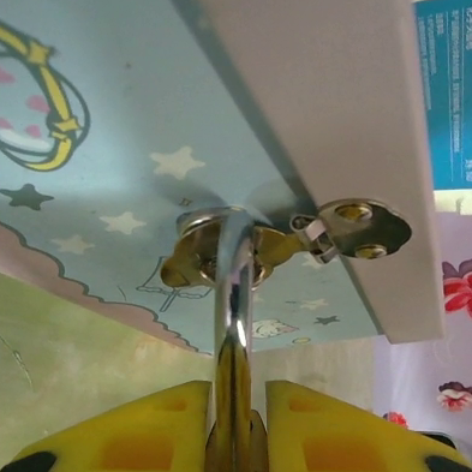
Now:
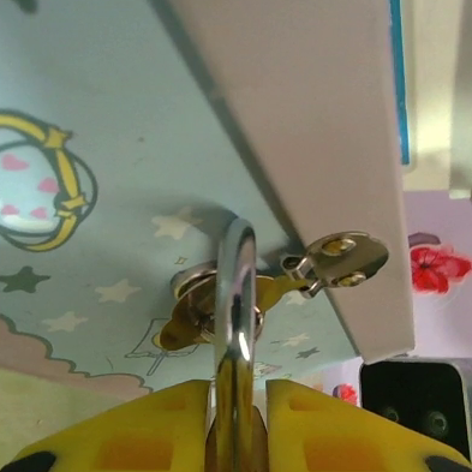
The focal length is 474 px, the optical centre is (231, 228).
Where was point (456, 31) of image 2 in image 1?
out of view
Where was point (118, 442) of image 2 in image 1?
on the gripper
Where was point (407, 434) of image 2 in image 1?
on the gripper
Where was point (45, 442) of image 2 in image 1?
on the gripper
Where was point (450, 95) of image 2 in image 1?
out of view
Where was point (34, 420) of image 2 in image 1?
hidden
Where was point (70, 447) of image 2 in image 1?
on the gripper
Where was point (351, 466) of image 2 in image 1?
on the gripper
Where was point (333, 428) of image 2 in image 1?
on the gripper
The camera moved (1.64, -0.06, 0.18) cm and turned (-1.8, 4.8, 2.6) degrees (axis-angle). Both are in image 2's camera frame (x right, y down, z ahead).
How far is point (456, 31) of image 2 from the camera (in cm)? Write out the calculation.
In image 1: out of view, so can't triangulate
Depth by eye ≈ 22.6 cm
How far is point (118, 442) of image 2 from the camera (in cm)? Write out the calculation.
In image 1: it moves with the camera, so can't triangulate
Depth by eye ≈ 6.9 cm
